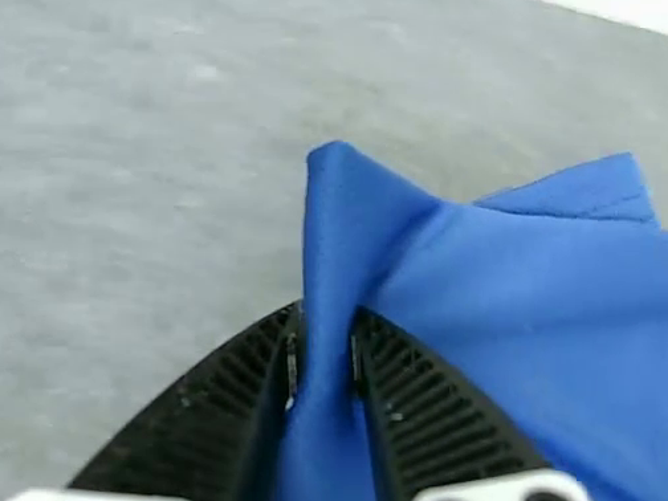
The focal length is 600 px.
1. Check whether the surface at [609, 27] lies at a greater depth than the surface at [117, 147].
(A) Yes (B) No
(A) Yes
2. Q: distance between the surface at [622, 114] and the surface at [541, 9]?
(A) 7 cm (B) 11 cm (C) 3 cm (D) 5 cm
(B) 11 cm
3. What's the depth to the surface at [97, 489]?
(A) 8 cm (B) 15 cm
(A) 8 cm
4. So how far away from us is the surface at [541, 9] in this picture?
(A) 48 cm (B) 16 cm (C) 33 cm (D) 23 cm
(A) 48 cm
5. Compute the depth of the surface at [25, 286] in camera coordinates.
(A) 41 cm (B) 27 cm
(B) 27 cm
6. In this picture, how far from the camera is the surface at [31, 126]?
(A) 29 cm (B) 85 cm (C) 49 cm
(A) 29 cm
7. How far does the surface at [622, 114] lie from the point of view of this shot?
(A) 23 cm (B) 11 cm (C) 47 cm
(C) 47 cm
